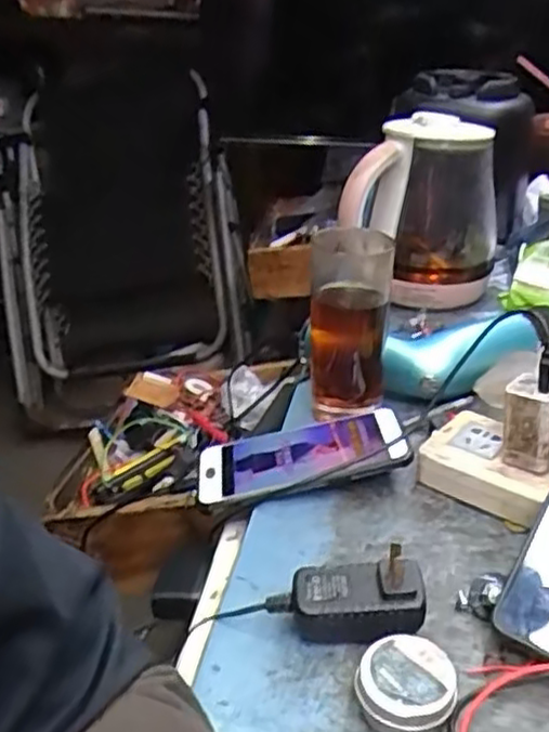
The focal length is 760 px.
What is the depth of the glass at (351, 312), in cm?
60.8
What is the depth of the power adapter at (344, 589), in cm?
42.0
